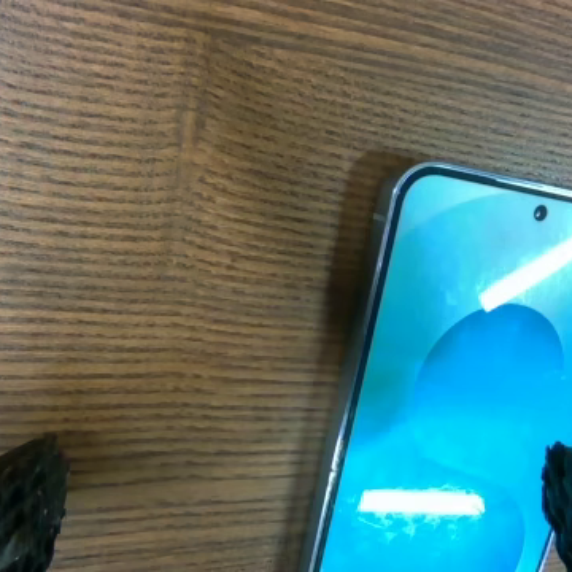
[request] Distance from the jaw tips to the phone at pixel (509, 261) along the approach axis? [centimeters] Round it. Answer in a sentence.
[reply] In the gripper's forward direction, the gap from the tips to the phone at pixel (509, 261) measures 3 centimeters.
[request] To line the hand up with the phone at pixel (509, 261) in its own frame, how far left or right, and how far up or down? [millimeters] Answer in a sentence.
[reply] Aligning the claw with the phone at pixel (509, 261) in the end effector's frame takes 43 millimeters to the right and 28 millimeters up.
